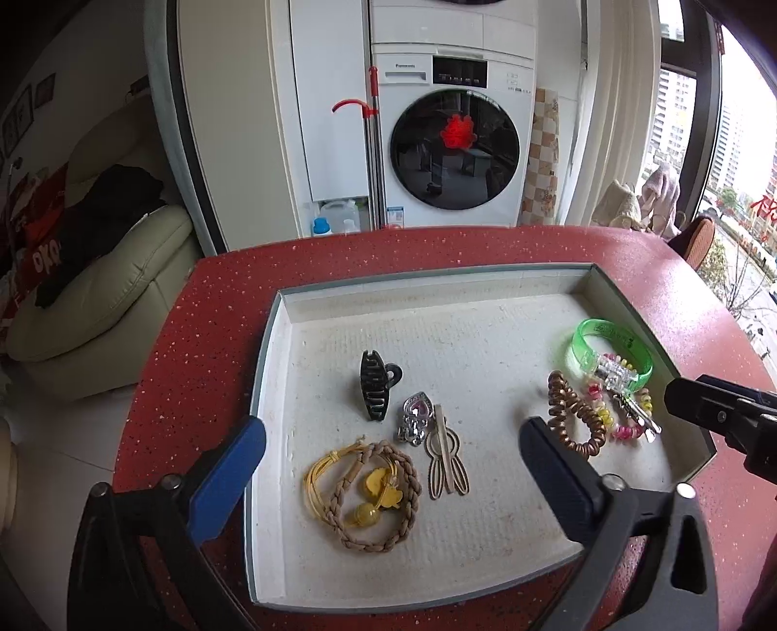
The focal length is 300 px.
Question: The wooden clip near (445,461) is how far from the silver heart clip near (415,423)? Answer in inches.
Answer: Roughly 1.1 in.

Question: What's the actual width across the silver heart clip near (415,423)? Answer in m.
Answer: The silver heart clip near (415,423): about 0.018 m.

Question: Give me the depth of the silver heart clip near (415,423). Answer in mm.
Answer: Looks like 171 mm.

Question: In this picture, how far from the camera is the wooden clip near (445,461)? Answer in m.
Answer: The wooden clip near (445,461) sits about 0.158 m away.

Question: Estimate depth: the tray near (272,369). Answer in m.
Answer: 0.187 m or so.

